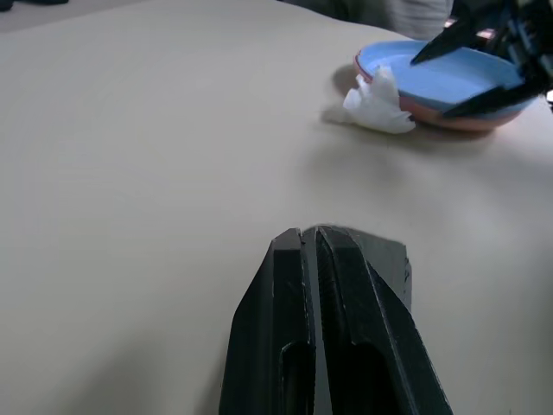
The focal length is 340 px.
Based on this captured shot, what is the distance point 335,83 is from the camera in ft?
1.257

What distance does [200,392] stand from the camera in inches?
5.32

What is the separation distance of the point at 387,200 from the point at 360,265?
18.2 cm

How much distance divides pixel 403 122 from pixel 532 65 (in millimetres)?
101

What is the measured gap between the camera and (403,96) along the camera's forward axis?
316mm

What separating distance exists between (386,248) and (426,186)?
128 mm

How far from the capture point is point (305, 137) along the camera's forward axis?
29.2 cm

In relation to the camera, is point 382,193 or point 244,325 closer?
point 244,325

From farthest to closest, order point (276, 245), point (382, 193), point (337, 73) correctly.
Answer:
point (337, 73), point (382, 193), point (276, 245)

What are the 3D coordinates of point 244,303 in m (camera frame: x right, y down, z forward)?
(-0.006, 0.019, 0.068)

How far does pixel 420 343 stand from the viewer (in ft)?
0.199

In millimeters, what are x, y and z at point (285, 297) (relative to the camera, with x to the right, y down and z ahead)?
(2, 17, 64)

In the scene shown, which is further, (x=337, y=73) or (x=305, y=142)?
(x=337, y=73)

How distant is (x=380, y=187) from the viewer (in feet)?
0.836

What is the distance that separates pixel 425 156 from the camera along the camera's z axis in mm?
298

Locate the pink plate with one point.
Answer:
(449,120)

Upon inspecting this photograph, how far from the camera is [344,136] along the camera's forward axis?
0.997ft

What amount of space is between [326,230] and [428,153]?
25.1 cm
